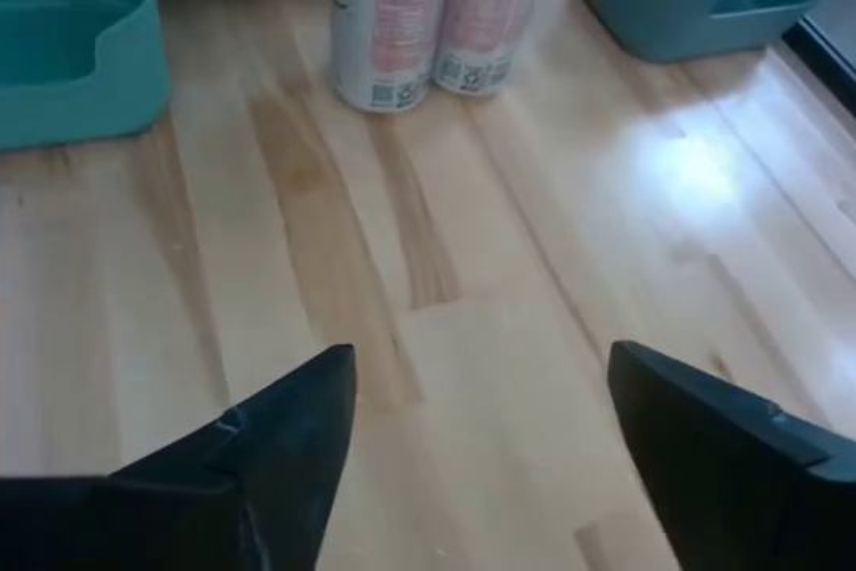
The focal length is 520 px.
Is the silver soda can near (384, 30) beyond where the jaws end up after a 10 centimetres advance along their pointing direction? Yes or no?
=> yes
Move the jaws to point at the silver soda can near (384, 30): how far each way? Tell me briefly.
=> Shift 4.7 centimetres to the left and 8.8 centimetres up.
